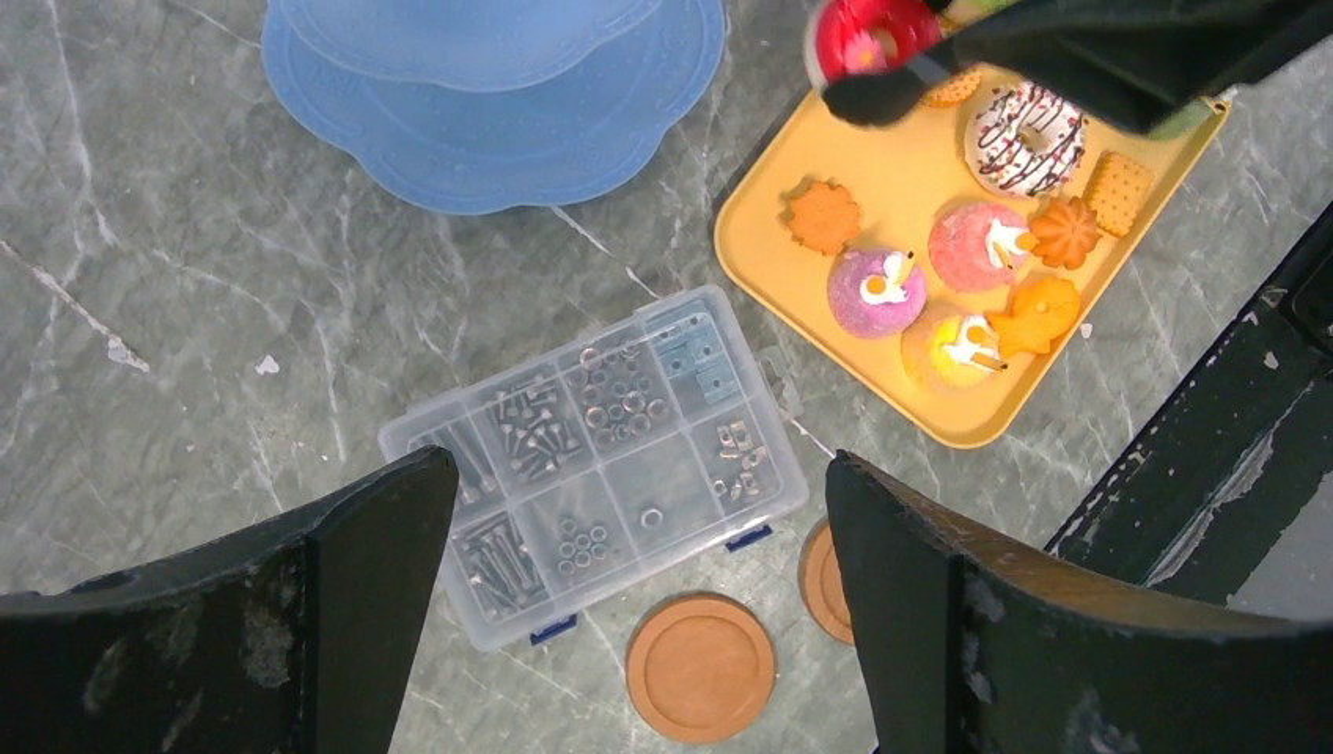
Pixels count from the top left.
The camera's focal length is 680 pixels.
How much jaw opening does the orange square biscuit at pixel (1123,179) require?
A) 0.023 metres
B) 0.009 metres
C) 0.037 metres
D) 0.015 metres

C)

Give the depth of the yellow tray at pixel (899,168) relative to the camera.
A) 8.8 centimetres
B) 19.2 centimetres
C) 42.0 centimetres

C)

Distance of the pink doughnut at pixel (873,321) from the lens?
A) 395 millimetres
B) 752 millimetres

A)

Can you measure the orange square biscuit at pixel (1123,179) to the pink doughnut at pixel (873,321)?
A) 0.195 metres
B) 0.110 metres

A)

